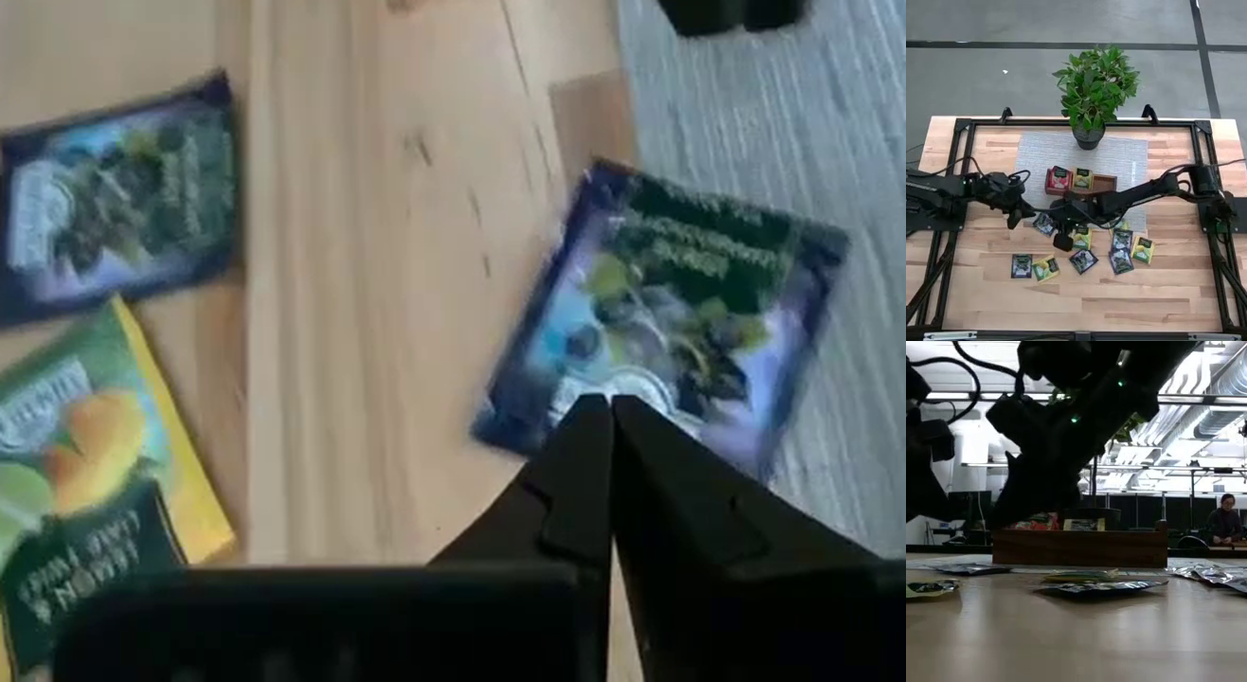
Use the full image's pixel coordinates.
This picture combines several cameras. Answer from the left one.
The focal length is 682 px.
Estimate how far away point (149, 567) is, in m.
0.152
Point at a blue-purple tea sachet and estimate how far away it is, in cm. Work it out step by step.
Pixel: (679, 314)
Edges: (530, 294), (801, 382)
Size in pixels = sqrt((801 - 530)^2 + (382 - 294)^2) = 285 px
Physical size ≈ 6.5 cm
Depth = focal length * physical size / size in pixels = 682 * 6.5 / 285 = 15.6 cm
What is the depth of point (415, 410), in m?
0.159
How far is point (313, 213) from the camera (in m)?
0.183
